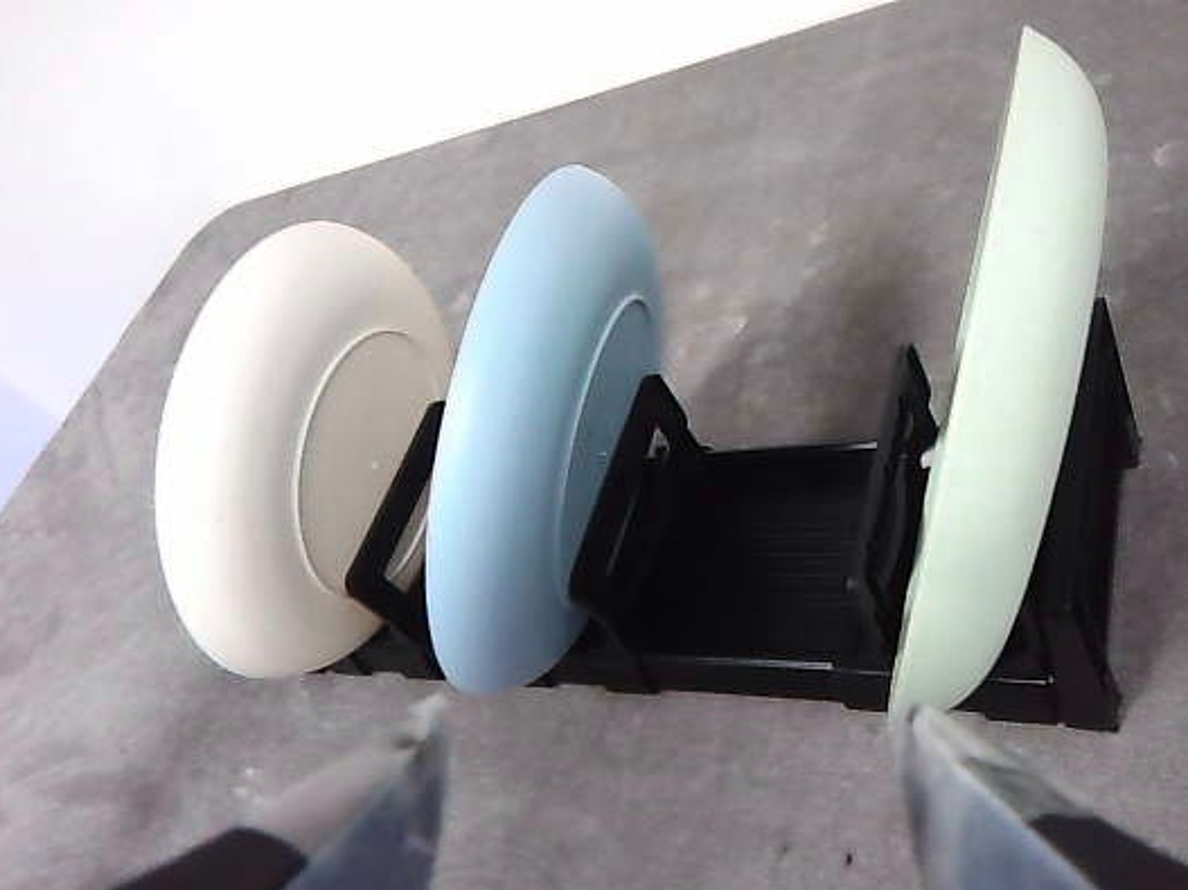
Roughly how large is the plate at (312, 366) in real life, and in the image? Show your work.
True size ≈ 18.5 cm
Opposite edges: (228, 668), (352, 228)
Size in the image = √((352 - 228)² + (668 - 228)²) = 457 px
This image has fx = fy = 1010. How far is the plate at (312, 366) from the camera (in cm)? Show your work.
Distance from the camera = focal length · true size / size in the image = 1010 · 18.5 / 457 = 40.9 cm
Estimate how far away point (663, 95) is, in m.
0.700
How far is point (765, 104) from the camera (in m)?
0.636
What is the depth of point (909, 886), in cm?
33.3
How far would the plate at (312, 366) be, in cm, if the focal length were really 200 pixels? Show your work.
Distance from the camera = focal length · true size / size in the image = 200 · 18.5 / 457 = 8.1 cm
